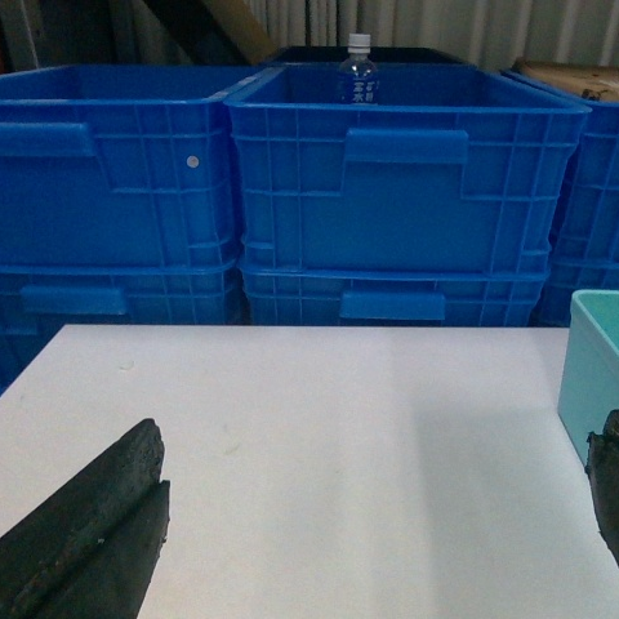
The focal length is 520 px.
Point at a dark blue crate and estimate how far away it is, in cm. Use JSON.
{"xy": [441, 177], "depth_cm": 47.2}
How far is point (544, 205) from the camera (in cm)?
48.8
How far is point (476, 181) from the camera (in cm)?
47.4
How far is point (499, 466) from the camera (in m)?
0.37
